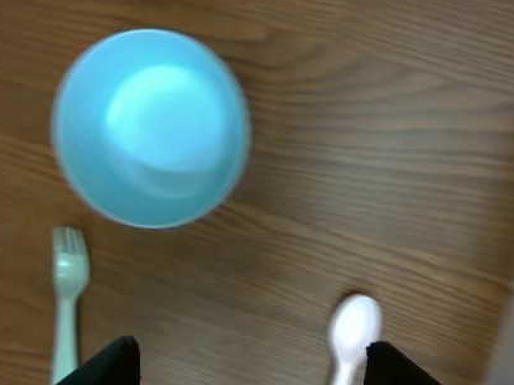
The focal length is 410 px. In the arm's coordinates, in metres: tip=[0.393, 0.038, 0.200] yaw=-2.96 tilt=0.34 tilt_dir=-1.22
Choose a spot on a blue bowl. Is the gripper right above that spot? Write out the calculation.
Blue bowl: at (149, 121)
Where the gripper would land: (272, 222)
Gap right in the picture ≈ -0.089 m
Gap up in the picture ≈ 0.071 m
Picture right, in the arm's axes = (cos(yaw), sin(yaw)) = (cos(-2.96), sin(-2.96)) = (-0.984, -0.181)
Picture up, in the arm's axes = (-sin(yaw), cos(yaw)) = (0.181, -0.984)
Move = gap right · picture right + gap up · picture up = -0.089 · (-0.984, -0.181) + 0.071 · (0.181, -0.984) = (0.100, -0.054) m
New position = tip + move = (0.393, 0.038) + (0.100, -0.054) = (0.493, -0.016) m
Length of the move = √(0.100² + (-0.054)²) = 0.114 m
Lined up (within 0.02 m)? 0.114 ≥ 0.02, so no
